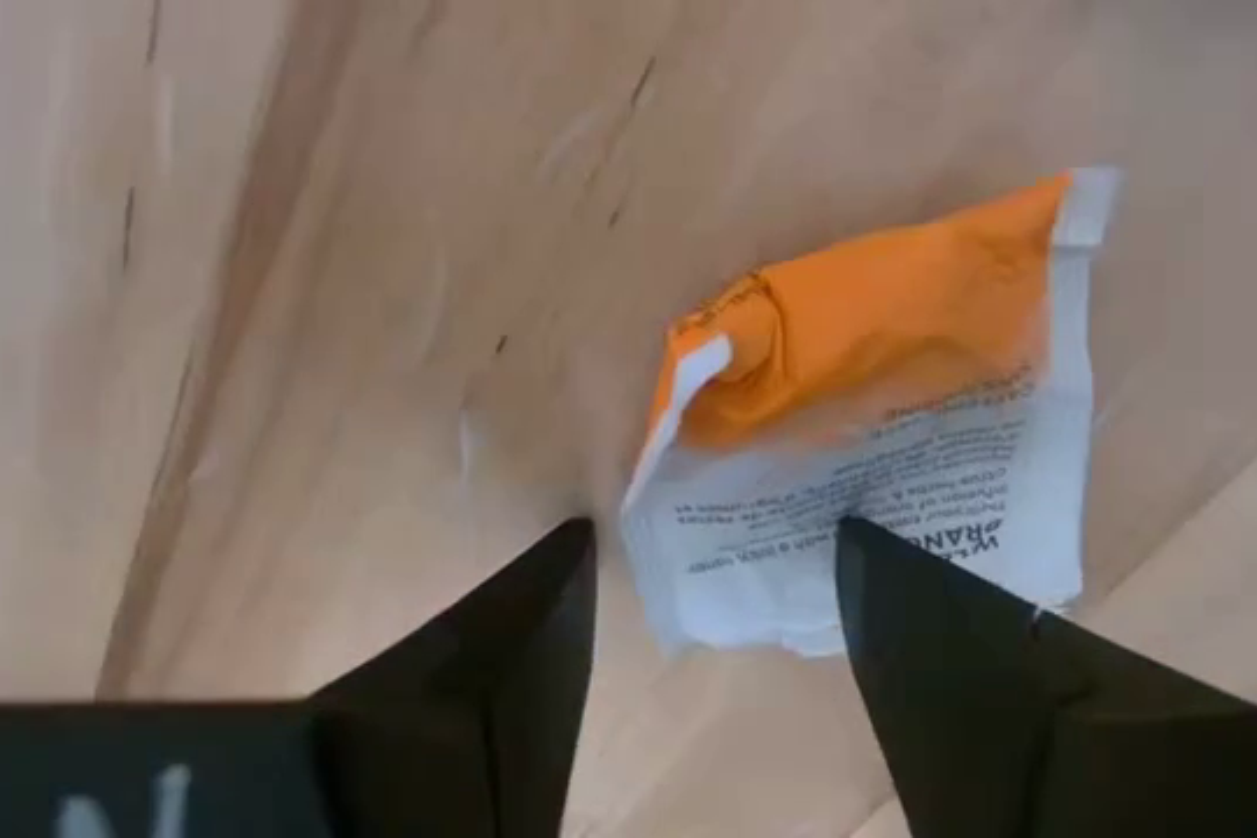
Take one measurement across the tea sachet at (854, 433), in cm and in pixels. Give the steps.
Real size ≈ 5.8 cm
Opposite edges: (633, 480), (1090, 384)
Size in pixels = sqrt((1090 - 633)^2 + (480 - 384)^2) = 467 px
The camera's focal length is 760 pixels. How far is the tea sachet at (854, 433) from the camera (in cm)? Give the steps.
Distance = focal length * real size / size in pixels = 760 * 5.8 / 467 = 9.4 cm
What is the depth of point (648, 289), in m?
0.083
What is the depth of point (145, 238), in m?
0.076
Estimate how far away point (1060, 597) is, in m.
0.109
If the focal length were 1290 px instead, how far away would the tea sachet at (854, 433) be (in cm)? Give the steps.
Distance = focal length * real size / size in pixels = 1290 * 5.8 / 467 = 16.0 cm
